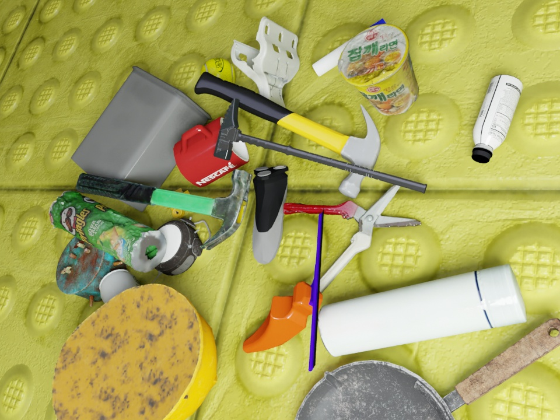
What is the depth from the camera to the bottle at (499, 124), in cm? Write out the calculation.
Edge pixels: (510, 75), (479, 162)
Real size parallel to the image plane: about 11.9 cm
Apparent size = sqrt((510 - 479)^2 + (162 - 75)^2) = 92 px
Focal length: about 540 px
Distance from the camera = focal length * real size / apparent size = 540 * 11.9 / 92 = 69.8 cm
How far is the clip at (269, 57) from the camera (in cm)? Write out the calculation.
Edge pixels: (234, 40), (294, 75)
Real size parallel to the image plane: about 11.8 cm
Apparent size = sqrt((294 - 234)^2 + (75 - 40)^2) = 69 px
Distance from the camera = focal length * real size / apparent size = 540 * 11.8 / 69 = 92.3 cm
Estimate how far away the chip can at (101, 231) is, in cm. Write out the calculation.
Edge pixels: (51, 204), (162, 258)
Real size parallel to the image plane: about 20.5 cm
Apparent size = sqrt((162 - 51)^2 + (258 - 204)^2) = 123 px
Distance from the camera = focal length * real size / apparent size = 540 * 20.5 / 123 = 90.0 cm
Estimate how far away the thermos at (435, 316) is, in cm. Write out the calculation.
Edge pixels: (318, 329), (520, 292)
Real size parallel to the image plane: about 24.1 cm
Apparent size = sqrt((520 - 318)^2 + (329 - 292)^2) = 205 px
Distance from the camera = focal length * real size / apparent size = 540 * 24.1 / 205 = 63.5 cm
